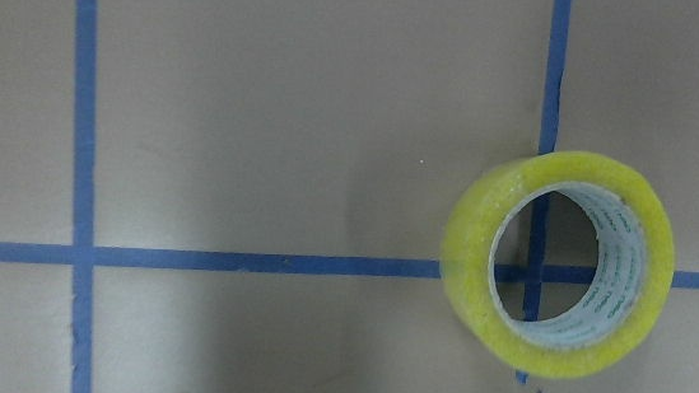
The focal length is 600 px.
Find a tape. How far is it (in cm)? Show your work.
Position in the image: (578, 342)
Edges: (557, 153), (557, 377)
Size in pixels = 377 - 153 = 224 px
Real size ≈ 11.0 cm
Depth = focal length * real size / size in pixels = 600 * 11.0 / 224 = 29.5 cm
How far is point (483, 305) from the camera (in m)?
0.29
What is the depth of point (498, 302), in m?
0.29
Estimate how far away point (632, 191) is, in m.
0.29
